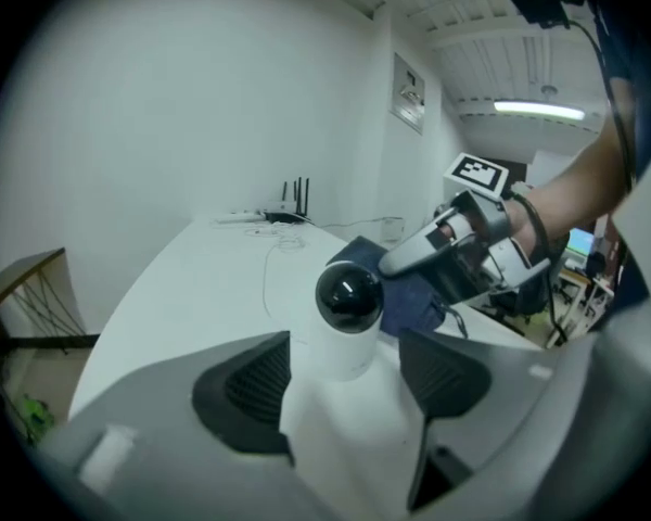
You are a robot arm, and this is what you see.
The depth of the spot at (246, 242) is 0.508 m.
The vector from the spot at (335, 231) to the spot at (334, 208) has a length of 0.193 m.
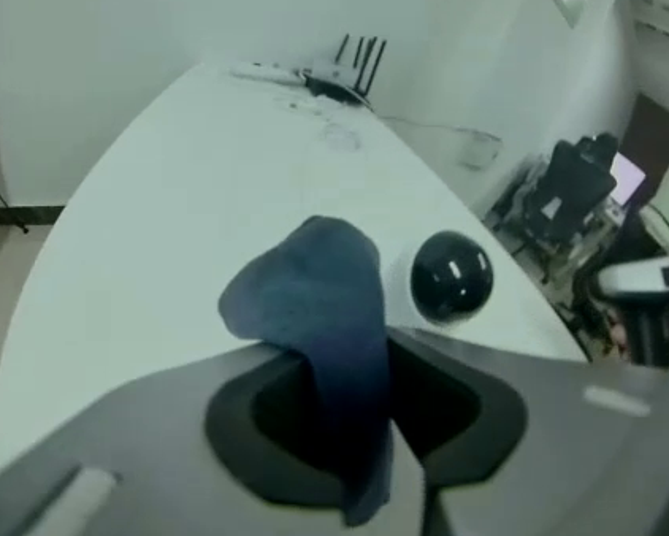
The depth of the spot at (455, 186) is 1.246 m.
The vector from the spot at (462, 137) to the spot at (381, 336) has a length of 1.243 m.
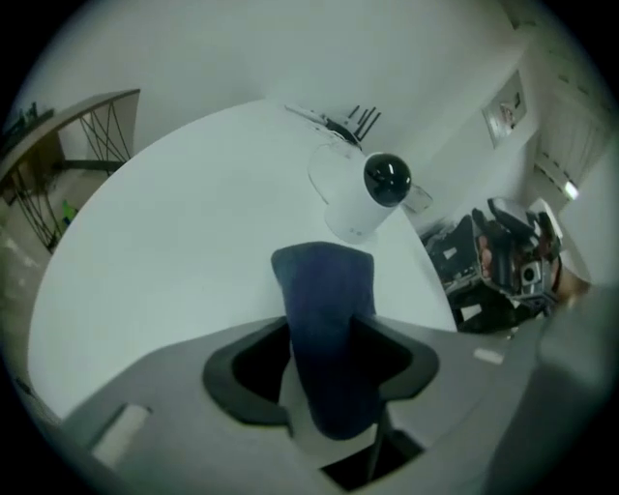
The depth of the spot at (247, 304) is 0.105 m.
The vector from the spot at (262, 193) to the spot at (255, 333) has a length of 0.166 m.
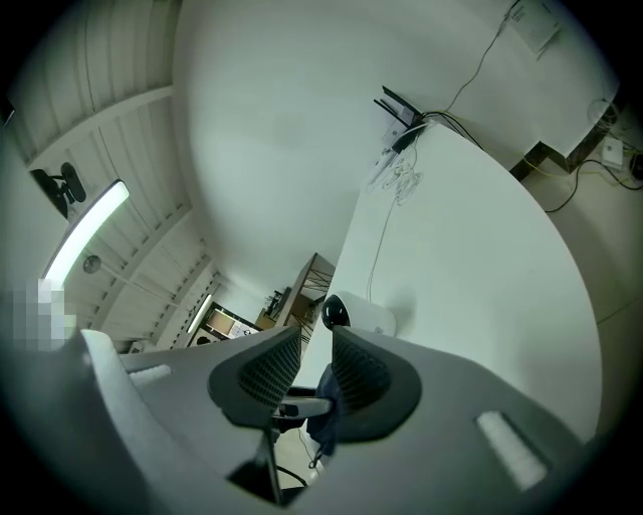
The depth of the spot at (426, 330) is 0.164 m.
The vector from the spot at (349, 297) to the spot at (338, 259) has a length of 1.555 m.
